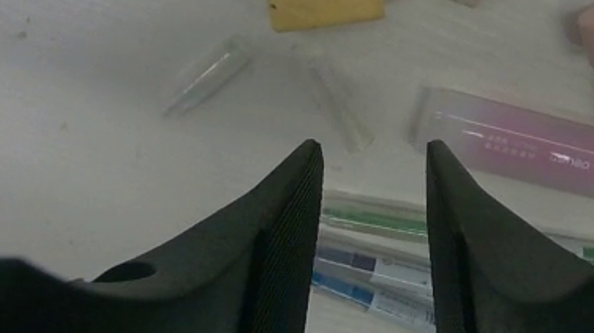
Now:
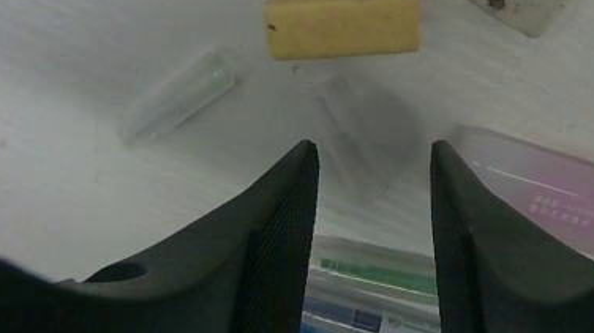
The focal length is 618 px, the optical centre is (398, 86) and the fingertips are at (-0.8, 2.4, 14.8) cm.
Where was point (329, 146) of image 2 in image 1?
[323, 108]
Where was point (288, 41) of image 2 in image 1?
[285, 17]
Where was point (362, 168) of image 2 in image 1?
[352, 123]
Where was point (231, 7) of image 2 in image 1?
[241, 2]
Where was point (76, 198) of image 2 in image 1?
[123, 168]
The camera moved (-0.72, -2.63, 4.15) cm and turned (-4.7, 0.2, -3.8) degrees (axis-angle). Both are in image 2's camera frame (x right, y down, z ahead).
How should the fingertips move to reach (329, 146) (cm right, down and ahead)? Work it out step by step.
In image 1: (323, 108)
Lens distortion: small
With the camera's turn undone = (323, 108) rotated by (4.7, -0.2, 3.8) degrees = (321, 52)
Disparity in y = 52 - 146 = -94 px
Pixels from centre = 52 - 86 = -34 px
Depth = (focal length · move down - pixels from centre · move ahead) / disparity = (618 · (-2.63) - (-34) · 4.15) / (-94) = (-1625.34 - (-141.1)) / (-94) = -1484.24 / (-94) = 15.8 cm
Right of the camera = (x - centre x) · depth / focal length = (329 - 398) · 15.8 / 618 = -1.8 cm
Down from the camera = (y - centre y) · depth / focal length = (146 - 86) · 15.8 / 618 = 1.5 cm
Offset = (right, down, depth) - fingertips = (-1.8, 1.5, 15.8) - (-0.8, 2.4, 14.8) = (-1.0, -0.9, 1.0) cm
Between the fingers? maybe
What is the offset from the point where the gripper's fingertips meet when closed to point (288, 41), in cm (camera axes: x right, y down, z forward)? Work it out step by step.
In image 1: (285, 17)
Lens distortion: small
With the camera's turn undone = (285, 17) rotated by (4.7, -0.2, 3.8) degrees = (288, -43)
Disparity in y = -43 - 41 = -84 px
Pixels from centre = -43 - 86 = -129 px
Depth = (focal length · move down - pixels from centre · move ahead) / disparity = (618 · (-2.63) - (-129) · 4.15) / (-84) = (-1625.34 - (-535.35)) / (-84) = -1089.99 / (-84) = 13.0 cm
Right of the camera = (x - centre x) · depth / focal length = (288 - 398) · 13.0 / 618 = -2.3 cm
Down from the camera = (y - centre y) · depth / focal length = (41 - 86) · 13.0 / 618 = -0.9 cm
Offset = (right, down, depth) - fingertips = (-2.3, -0.9, 13.0) - (-0.8, 2.4, 14.8) = (-1.5, -3.3, -1.8) cm
Between the fingers? no
